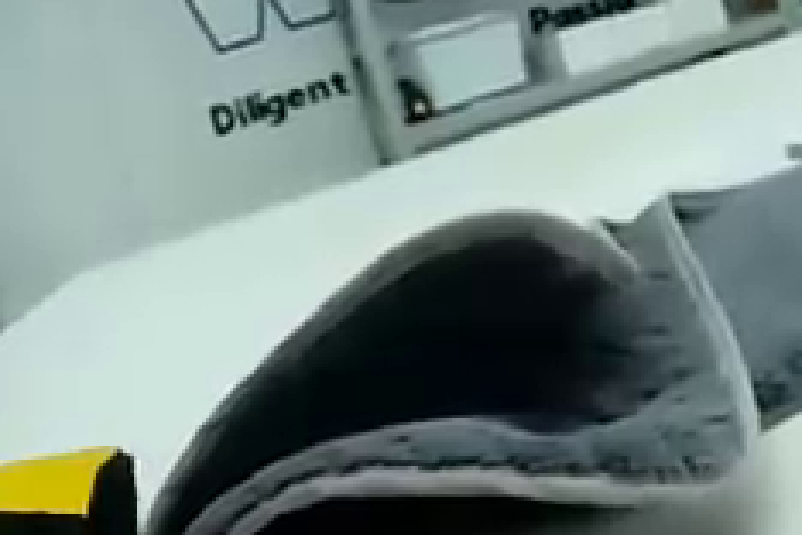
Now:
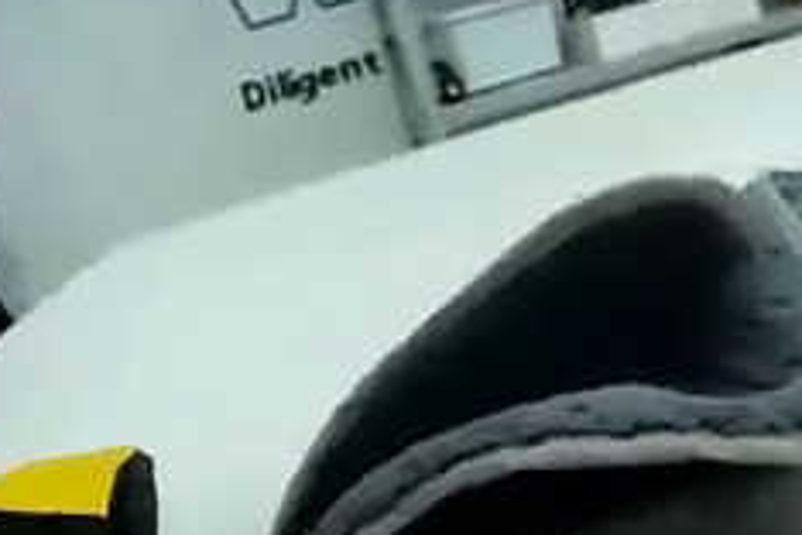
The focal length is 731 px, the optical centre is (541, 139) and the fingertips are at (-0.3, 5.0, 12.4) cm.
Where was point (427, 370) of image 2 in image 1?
[280, 394]
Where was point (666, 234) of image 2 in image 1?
[498, 272]
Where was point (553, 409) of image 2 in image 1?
[377, 439]
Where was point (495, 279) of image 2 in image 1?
[339, 310]
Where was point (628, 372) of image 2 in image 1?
[465, 403]
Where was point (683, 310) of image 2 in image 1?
[546, 339]
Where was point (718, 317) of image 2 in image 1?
[583, 345]
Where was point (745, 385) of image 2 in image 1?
[589, 418]
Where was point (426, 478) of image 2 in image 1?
[263, 500]
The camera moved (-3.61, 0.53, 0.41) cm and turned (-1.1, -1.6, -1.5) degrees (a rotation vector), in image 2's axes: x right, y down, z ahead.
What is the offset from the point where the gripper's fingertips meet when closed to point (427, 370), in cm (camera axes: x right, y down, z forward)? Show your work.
In image 1: (280, 394)
Lens distortion: too large to triangulate
Estimated depth ≈ 16.2 cm
Right of the camera ≈ -2.6 cm
Down from the camera ≈ 5.3 cm
Offset = (right, down, depth) − fingertips = (-2.6, 5.3, 16.2) − (-0.3, 5.0, 12.4) = (-2.3, 0.3, 3.8) cm
Would the fingertips close on that exact spot? no
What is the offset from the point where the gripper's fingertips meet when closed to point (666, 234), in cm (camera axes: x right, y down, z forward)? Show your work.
In image 1: (498, 272)
Lens distortion: small
Corrected for the turn = (498, 272) rotated by (1.1, 1.6, 1.5) degrees = (515, 256)
Parallax in x = 515 − 666 = -151 px
Pixels from centre = 515 − 541 = -26 px
Depth = (focal length × move right − pixels from centre × move ahead) / parallax = (731 × (-3.61) − (-26) × 0.41) / (-151) = (-2638.91 − (-10.66)) / (-151) = -2628.25 / (-151) = 17.4 cm
Right of the camera = (x − centre x) × depth / focal length = (666 − 541) × 17.4 / 731 = 3.0 cm
Down from the camera = (y − centre y) × depth / focal length = (234 − 139) × 17.4 / 731 = 2.3 cm
Offset = (right, down, depth) − fingertips = (3.0, 2.3, 17.4) − (-0.3, 5.0, 12.4) = (3.3, -2.7, 5.0) cm
Would the fingertips close on that exact spot? no
